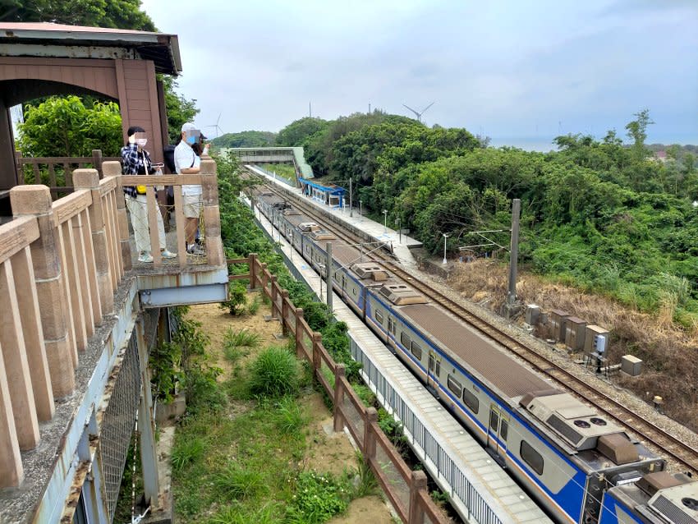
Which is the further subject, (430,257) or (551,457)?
(430,257)

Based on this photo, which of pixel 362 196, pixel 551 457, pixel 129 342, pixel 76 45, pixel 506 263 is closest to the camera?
pixel 129 342

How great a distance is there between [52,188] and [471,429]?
31.6 feet

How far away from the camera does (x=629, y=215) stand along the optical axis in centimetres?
2244

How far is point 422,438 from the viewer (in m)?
10.7

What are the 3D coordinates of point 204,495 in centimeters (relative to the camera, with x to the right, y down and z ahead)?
(-167, 269, 577)

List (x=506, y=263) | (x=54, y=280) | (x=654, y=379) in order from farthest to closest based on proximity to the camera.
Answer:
(x=506, y=263)
(x=654, y=379)
(x=54, y=280)

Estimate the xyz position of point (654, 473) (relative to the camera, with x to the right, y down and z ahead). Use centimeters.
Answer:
(456, 316, 750)

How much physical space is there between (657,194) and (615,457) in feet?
69.6

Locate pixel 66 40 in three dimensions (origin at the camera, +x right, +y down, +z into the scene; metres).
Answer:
(-3.51, -2.75, 6.24)

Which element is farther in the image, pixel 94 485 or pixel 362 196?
pixel 362 196

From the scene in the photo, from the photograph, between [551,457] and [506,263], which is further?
[506,263]

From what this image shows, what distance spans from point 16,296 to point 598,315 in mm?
18140

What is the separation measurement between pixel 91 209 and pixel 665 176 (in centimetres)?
3230

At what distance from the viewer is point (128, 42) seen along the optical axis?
247 inches

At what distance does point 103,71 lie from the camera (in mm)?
6496

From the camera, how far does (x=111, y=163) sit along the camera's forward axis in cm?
443

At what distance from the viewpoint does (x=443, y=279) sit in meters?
25.1

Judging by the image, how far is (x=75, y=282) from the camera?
2893 mm

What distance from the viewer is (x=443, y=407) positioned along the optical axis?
12836mm

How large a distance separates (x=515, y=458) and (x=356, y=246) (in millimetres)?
17715

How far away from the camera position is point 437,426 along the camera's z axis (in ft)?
39.3

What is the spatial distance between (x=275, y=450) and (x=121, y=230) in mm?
3408
